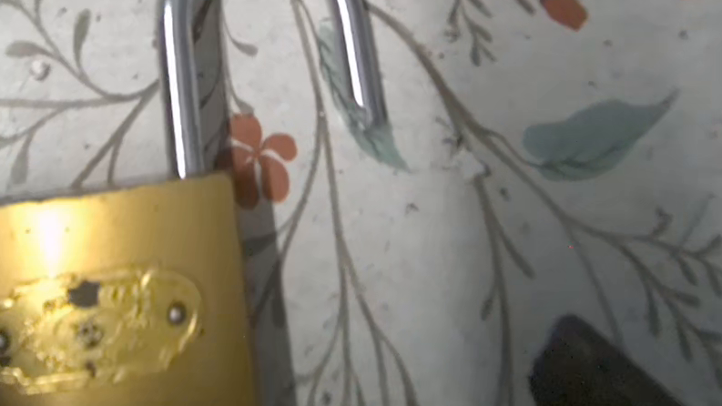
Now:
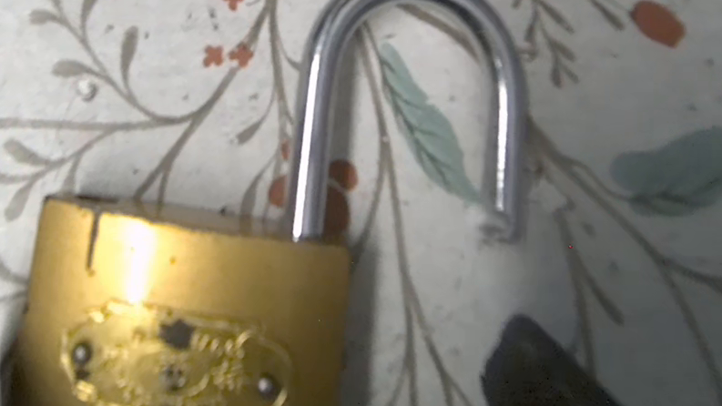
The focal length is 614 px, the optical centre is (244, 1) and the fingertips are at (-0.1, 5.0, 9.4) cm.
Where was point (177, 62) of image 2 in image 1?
[128, 43]
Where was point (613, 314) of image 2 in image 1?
[524, 269]
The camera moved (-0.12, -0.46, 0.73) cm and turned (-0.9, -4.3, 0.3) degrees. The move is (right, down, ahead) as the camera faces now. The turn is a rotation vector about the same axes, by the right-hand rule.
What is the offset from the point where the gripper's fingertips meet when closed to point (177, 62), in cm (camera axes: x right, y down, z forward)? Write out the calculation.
In image 1: (128, 43)
Lens distortion: small
Without the rotation = (128, 43) rotated by (0.9, 4.3, -0.3) degrees = (175, 33)
Disparity in y = 33 - 62 = -29 px
Pixels from centre = 33 - 1 = 32 px
Depth = (focal length × move down - pixels from centre × move ahead) / disparity = (614 × (-0.46) - 32 × 0.73) / (-29) = (-282.44 - 23.36) / (-29) = -305.8 / (-29) = 10.5 cm
Right of the camera = (x - centre x) × depth / focal length = (177 - 244) × 10.5 / 614 = -1.1 cm
Down from the camera = (y - centre y) × depth / focal length = (62 - 1) × 10.5 / 614 = 1.0 cm
Offset = (right, down, depth) - fingertips = (-1.1, 1.0, 10.5) - (-0.1, 5.0, 9.4) = (-1.0, -4.0, 1.1) cm
Is that point where the fingertips would close? no
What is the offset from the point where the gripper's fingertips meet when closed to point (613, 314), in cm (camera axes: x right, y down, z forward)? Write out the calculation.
In image 1: (524, 269)
Lens distortion: small
Without the rotation = (524, 269) rotated by (0.9, 4.3, -0.3) degrees = (581, 266)
Disparity in y = 266 - 314 = -48 px
Pixels from centre = 266 - 1 = 265 px
Depth = (focal length × move down - pixels from centre × move ahead) / disparity = (614 × (-0.46) - 265 × 0.73) / (-48) = (-282.44 - 193.45) / (-48) = -475.89 / (-48) = 9.9 cm
Right of the camera ≈ 6.0 cm
Down from the camera ≈ 4.7 cm
Offset = (right, down, depth) - fingertips = (6.0, 4.7, 9.9) - (-0.1, 5.0, 9.4) = (6.1, -0.3, 0.5) cm
Is that point where the fingertips would close? no
